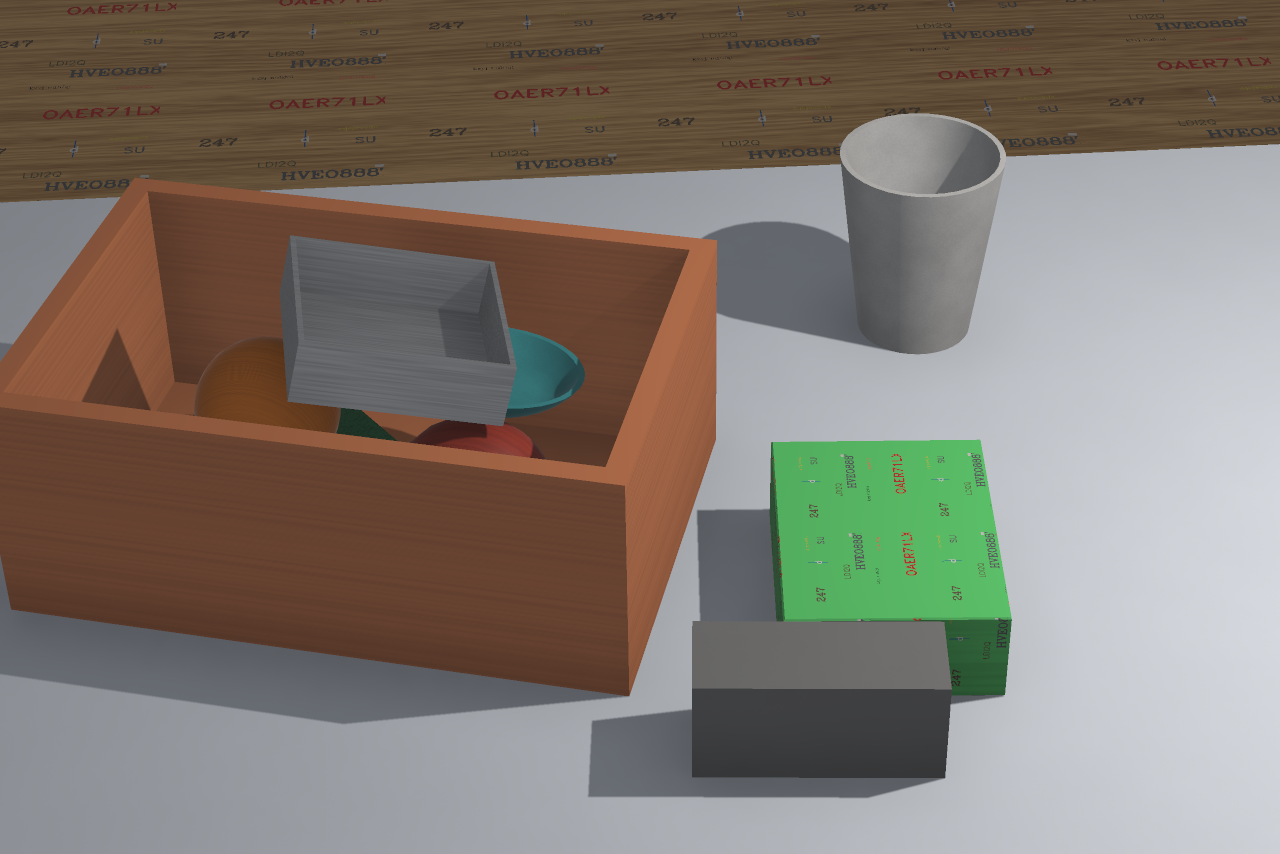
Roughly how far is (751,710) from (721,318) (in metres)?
0.362

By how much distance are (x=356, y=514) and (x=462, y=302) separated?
0.161m

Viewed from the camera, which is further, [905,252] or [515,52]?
[515,52]

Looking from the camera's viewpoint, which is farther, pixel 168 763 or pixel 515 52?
pixel 515 52

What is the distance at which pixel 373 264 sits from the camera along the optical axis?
50.19 inches

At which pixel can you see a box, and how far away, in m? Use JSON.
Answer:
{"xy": [893, 545], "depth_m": 1.212}

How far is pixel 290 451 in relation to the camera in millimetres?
1160

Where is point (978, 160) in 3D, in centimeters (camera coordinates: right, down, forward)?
(17.9, -14.1, 140.5)

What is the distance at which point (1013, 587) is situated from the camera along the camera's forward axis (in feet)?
4.130

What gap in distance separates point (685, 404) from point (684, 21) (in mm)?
2413

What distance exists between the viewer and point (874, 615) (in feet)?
3.846

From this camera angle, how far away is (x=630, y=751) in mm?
1171

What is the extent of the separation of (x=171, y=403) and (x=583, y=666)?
313 millimetres

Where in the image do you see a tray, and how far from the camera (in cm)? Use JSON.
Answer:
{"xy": [395, 332], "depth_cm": 126.5}

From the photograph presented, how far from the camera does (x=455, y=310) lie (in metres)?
1.295

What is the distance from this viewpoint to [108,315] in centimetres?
130.1

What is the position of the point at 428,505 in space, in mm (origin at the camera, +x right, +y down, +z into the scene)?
(-92, 34, 1160)

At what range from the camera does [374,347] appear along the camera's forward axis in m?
1.249

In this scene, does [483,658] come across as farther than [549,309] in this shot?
No
